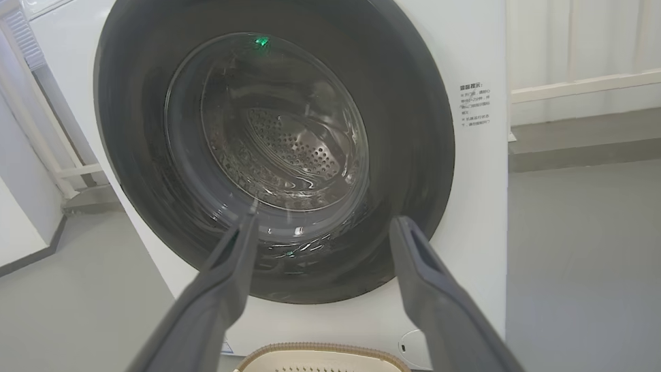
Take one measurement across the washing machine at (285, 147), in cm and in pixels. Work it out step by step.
True size ≈ 58.0 cm
Opposite edges: (92, 147), (506, 147)
Size in pixels = 506 − 92 = 414 px
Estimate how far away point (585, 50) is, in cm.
108.5
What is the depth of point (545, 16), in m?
1.09
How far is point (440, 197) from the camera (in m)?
0.37
